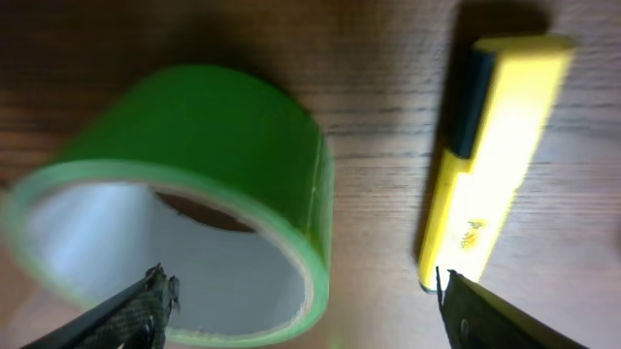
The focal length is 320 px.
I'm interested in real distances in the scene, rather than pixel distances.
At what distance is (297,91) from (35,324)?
0.307m

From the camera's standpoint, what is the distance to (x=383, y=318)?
0.197 meters

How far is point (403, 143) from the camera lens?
0.112 meters

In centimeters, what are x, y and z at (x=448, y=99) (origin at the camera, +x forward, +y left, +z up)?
(9.9, -4.5, 2.4)

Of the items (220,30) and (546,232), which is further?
(546,232)

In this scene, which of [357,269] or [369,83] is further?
[357,269]

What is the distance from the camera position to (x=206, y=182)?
2.51 inches

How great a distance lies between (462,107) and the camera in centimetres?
9.4

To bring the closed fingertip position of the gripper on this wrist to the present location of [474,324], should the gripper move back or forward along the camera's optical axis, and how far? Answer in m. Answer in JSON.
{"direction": "back", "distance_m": 0.017}

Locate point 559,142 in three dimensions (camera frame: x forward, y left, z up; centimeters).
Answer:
(10.6, -8.6, 1.0)

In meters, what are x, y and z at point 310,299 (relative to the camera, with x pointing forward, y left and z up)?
(0.088, -0.001, -0.035)

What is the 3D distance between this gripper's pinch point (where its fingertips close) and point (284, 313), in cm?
2.0

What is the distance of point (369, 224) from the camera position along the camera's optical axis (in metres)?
0.141

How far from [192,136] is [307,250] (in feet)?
0.121

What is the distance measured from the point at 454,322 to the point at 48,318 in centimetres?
30.1

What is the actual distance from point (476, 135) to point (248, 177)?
0.066 meters

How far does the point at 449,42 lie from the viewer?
89 millimetres

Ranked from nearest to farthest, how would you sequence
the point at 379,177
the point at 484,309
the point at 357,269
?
the point at 484,309 < the point at 379,177 < the point at 357,269

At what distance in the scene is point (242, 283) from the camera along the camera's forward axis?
0.132m

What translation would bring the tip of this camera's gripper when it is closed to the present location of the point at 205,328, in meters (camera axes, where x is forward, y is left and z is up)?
(0.023, 0.038, -0.023)

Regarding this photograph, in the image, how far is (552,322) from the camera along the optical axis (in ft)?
0.597

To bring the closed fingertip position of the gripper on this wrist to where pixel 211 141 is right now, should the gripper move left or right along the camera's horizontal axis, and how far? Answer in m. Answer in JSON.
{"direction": "left", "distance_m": 0.022}

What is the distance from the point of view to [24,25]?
0.096m

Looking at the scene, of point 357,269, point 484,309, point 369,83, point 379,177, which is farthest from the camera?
point 357,269

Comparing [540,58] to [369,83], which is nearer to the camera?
[540,58]

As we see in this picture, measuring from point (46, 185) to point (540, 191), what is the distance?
0.513 feet
